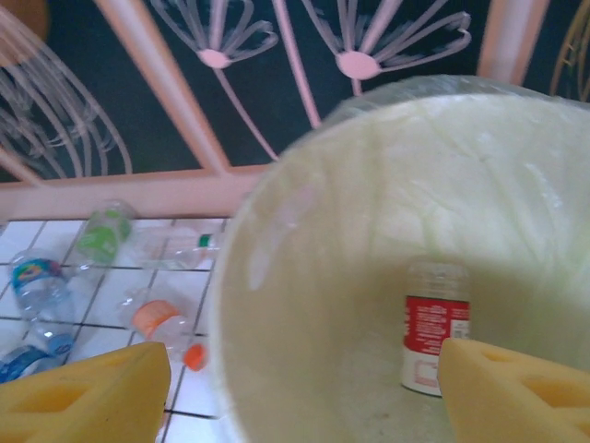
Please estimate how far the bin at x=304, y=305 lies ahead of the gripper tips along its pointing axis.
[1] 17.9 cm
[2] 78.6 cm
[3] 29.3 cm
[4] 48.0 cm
[1]
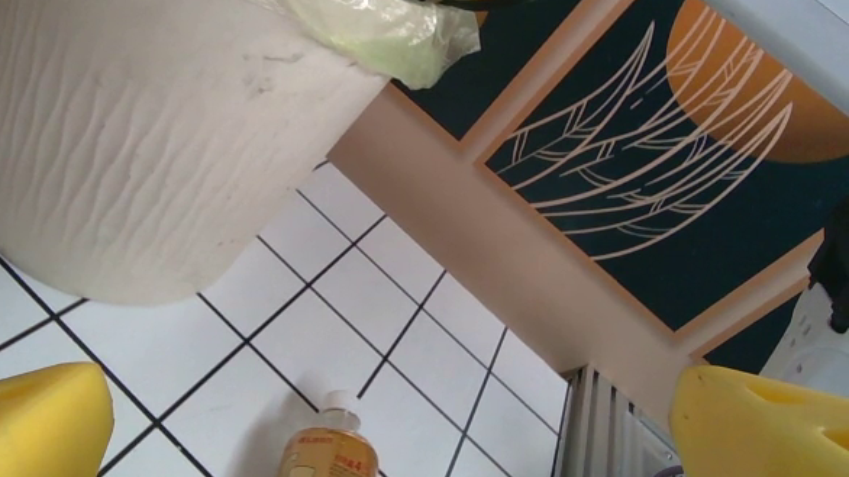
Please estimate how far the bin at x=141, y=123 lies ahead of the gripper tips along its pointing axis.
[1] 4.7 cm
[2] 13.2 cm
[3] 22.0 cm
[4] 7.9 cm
[3]
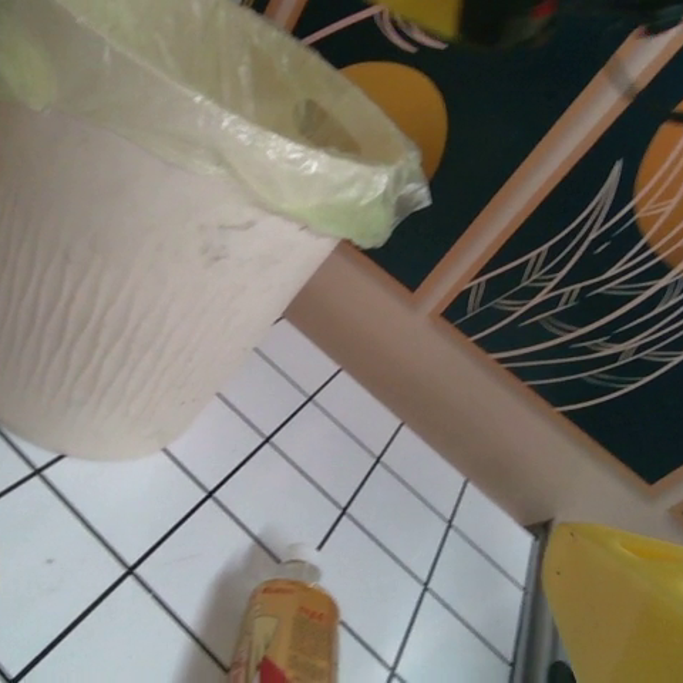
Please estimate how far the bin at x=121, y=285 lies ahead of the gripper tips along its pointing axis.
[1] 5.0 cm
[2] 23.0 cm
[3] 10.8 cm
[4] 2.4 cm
[2]
